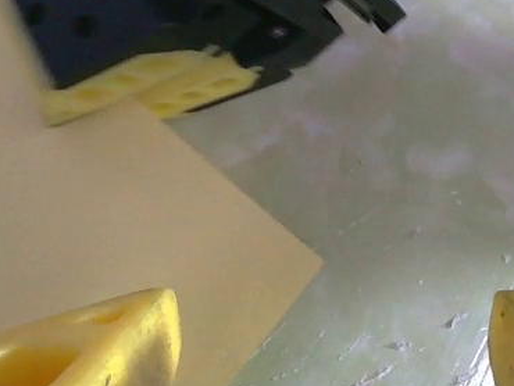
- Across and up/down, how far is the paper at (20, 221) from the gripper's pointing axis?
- 9.4 centimeters to the left and 3.5 centimeters down
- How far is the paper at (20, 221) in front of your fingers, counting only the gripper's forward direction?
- 5.5 centimeters
